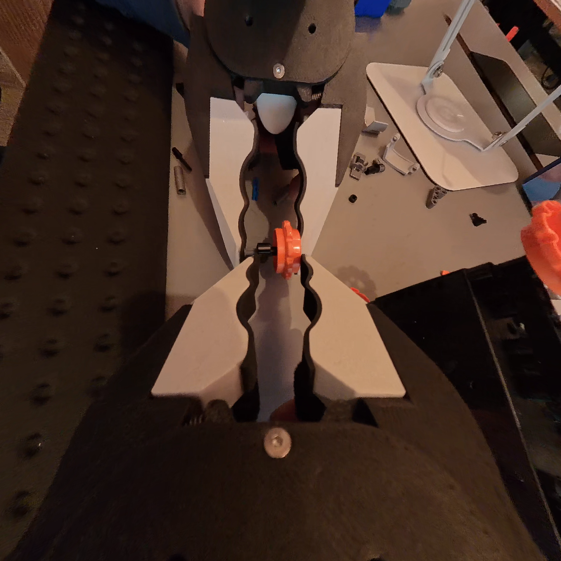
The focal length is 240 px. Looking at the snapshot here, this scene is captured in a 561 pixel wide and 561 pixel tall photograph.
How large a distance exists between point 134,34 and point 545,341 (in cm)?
36.4

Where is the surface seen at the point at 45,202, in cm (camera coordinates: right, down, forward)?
(-14.6, -4.9, 14.7)

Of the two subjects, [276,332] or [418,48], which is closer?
[276,332]

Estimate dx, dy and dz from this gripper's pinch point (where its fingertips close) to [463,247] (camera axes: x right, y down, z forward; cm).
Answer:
(19.5, -2.0, 9.9)

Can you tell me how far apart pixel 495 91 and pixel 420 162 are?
1.006 feet

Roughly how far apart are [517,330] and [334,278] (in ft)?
0.28

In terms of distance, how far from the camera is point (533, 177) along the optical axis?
0.990ft

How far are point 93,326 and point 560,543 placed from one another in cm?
21.0

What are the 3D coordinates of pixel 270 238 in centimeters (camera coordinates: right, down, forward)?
(-0.9, -3.6, 20.0)

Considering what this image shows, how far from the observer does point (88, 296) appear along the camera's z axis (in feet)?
0.44

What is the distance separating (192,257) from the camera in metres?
0.18

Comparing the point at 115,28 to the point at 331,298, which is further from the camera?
the point at 115,28

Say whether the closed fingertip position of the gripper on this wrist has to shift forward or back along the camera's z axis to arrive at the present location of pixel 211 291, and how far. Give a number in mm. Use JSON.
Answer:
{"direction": "back", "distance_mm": 52}

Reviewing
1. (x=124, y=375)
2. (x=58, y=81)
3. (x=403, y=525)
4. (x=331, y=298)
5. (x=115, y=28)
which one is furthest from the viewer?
(x=115, y=28)

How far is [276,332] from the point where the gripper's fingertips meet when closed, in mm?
57

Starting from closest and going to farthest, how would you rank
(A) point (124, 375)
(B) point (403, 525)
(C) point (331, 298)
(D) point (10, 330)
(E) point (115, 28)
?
(B) point (403, 525) < (A) point (124, 375) < (C) point (331, 298) < (D) point (10, 330) < (E) point (115, 28)

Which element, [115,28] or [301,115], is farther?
[115,28]

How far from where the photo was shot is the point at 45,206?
14.5 centimetres

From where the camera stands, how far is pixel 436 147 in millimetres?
299

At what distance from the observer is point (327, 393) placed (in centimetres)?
7.0

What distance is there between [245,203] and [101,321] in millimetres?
107

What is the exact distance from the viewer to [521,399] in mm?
93

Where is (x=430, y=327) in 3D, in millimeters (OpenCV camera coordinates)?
(77, 24, 120)

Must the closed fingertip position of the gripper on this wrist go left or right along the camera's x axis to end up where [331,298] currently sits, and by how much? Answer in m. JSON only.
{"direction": "right", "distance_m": 0.020}

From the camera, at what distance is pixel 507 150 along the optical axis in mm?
346

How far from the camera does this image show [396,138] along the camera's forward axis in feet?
0.85

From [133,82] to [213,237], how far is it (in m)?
0.15
